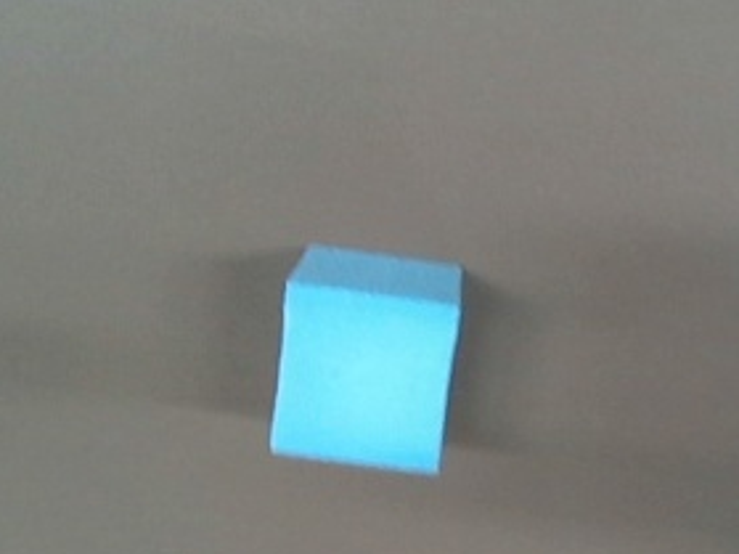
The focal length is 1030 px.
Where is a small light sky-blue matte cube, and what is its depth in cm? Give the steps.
Pixel: (369, 316)
Edge pixels: (281, 347), (451, 370)
Size in the image = sqrt((451 - 281)^2 + (370 - 347)^2) = 172 px
Real size ≈ 5.8 cm
Distance = focal length * real size / size in the image = 1030 * 5.8 / 172 = 34.7 cm
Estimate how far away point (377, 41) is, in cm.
37.6
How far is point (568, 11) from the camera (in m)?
0.376
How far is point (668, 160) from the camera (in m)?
0.393
